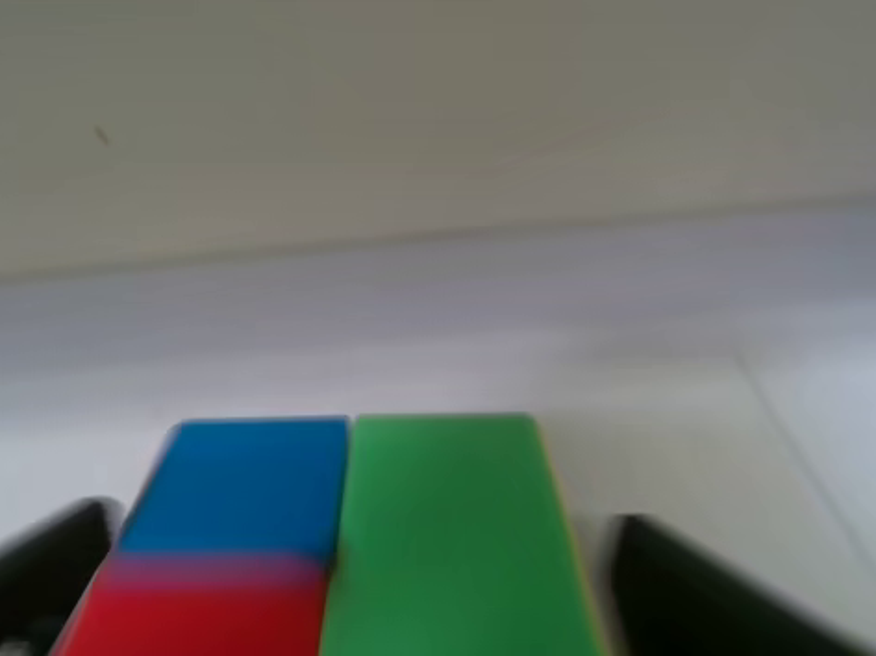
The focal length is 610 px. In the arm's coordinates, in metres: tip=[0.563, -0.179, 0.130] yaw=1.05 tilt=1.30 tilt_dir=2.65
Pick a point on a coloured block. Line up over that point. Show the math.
Coloured block: at (339, 529)
Spot straight below the gripper: (372, 514)
Error right in the picture ≈ -0.003 m
Error up in the picture ≈ -0.012 m
Picture right, in the arm's axes = (cos(yaw), sin(yaw)) = (cos(1.05), sin(1.05)) = (0.498, 0.867)
Picture up, in the arm's axes = (-sin(yaw), cos(yaw)) = (-0.867, 0.498)
Move = error right * picture right + error up * picture up = -0.003 * (0.498, 0.867) + (-0.012) * (-0.867, 0.498) = (0.009, -0.009) m
New position = tip + move = (0.563, -0.179) + (0.009, -0.009) = (0.572, -0.188) m
Length of the move = sqrt(0.009^2 + (-0.009)^2) = 0.013 m
Already lined up (within 0.02 m)? 0.013 < 0.02, so yes
